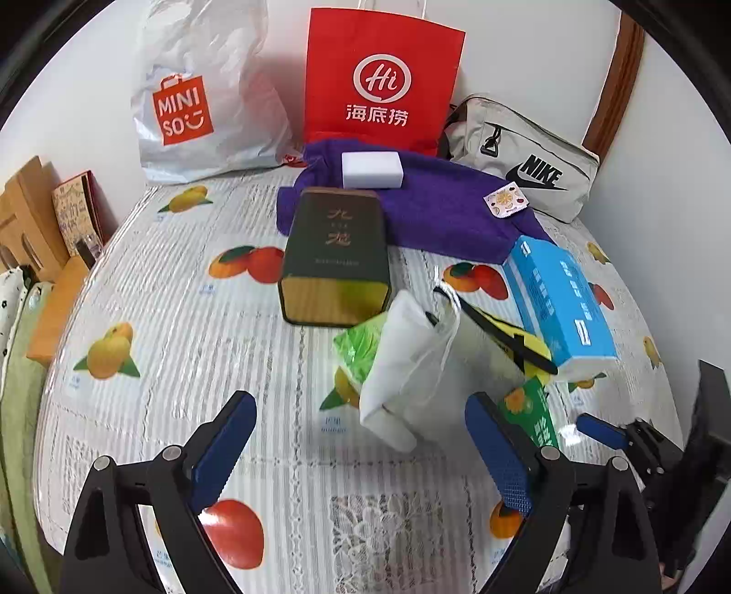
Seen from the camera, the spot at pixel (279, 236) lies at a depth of 29.2 cm.
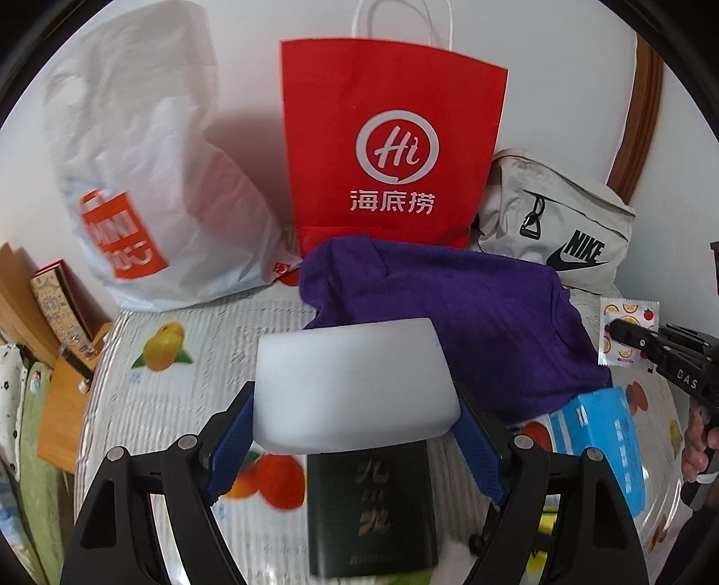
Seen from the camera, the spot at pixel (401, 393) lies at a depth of 10.0 cm.
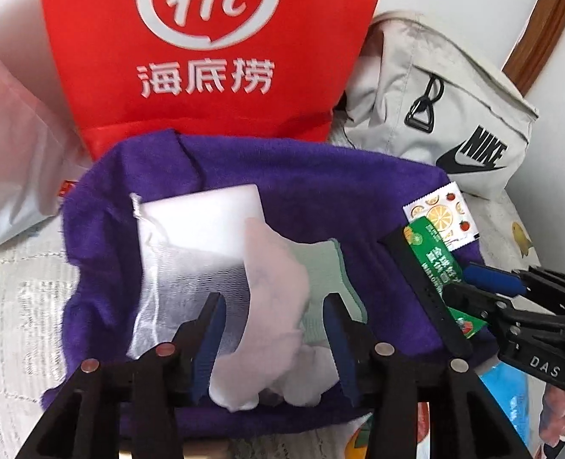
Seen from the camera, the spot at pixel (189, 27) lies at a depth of 11.8 cm.
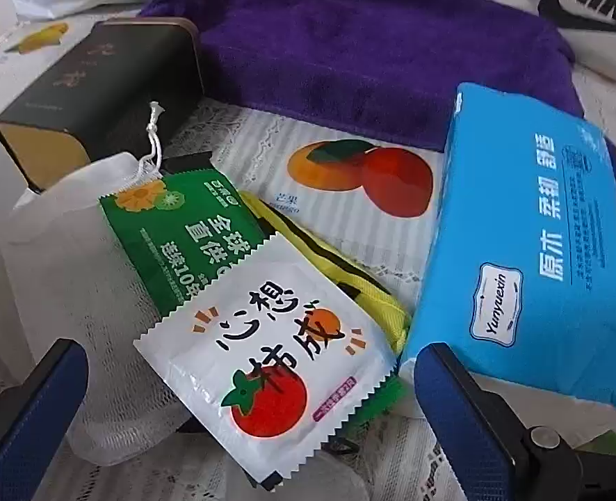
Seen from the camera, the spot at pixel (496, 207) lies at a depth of 15.0 cm.
